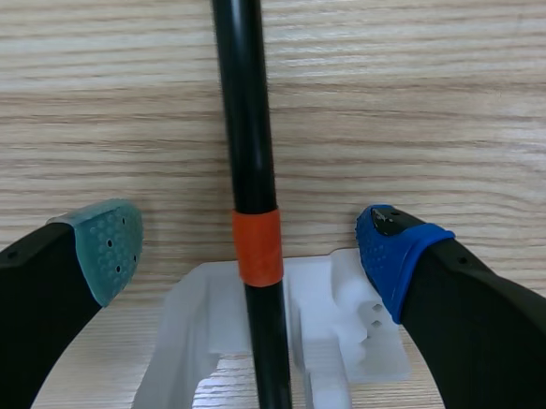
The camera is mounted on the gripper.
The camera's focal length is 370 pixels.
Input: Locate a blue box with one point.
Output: no blue box in this image
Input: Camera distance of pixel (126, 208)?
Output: approx. 11.8 cm
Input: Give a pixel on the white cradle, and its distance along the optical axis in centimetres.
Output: (343, 334), 11.2 cm
